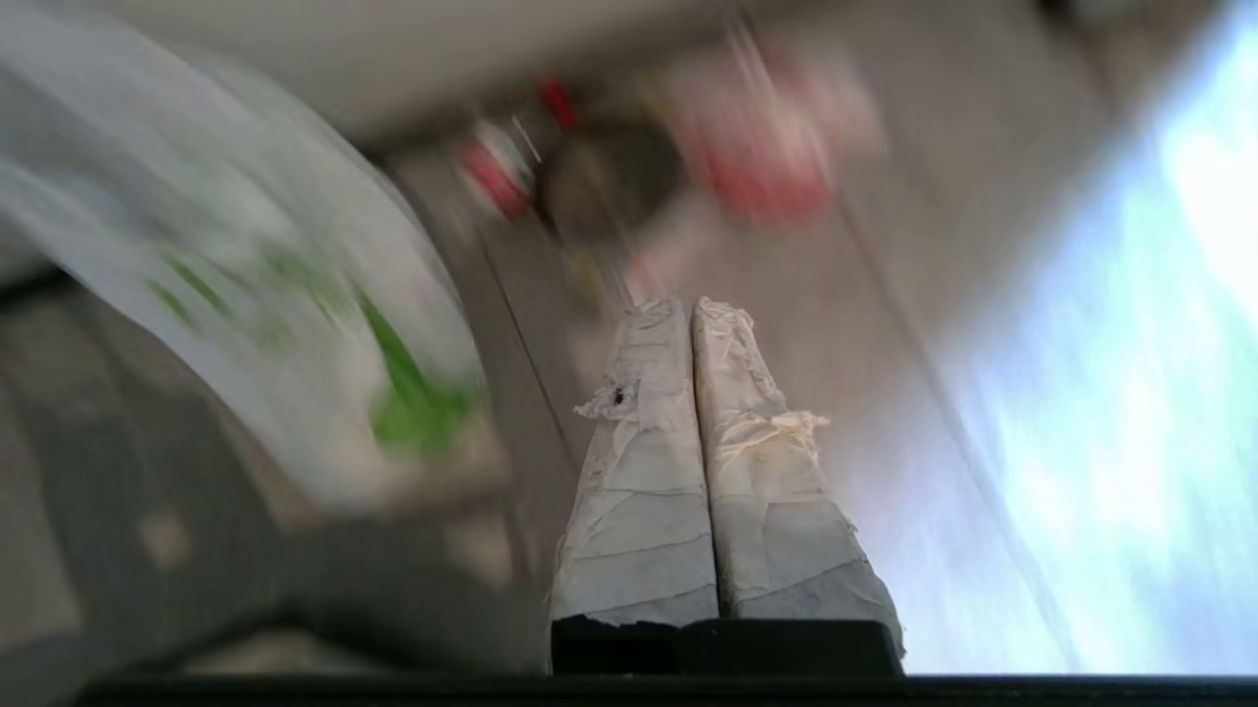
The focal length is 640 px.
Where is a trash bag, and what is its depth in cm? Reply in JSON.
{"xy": [190, 192], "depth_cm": 42.3}
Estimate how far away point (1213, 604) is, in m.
0.660
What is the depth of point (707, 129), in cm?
67.0
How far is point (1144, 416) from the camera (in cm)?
69.7
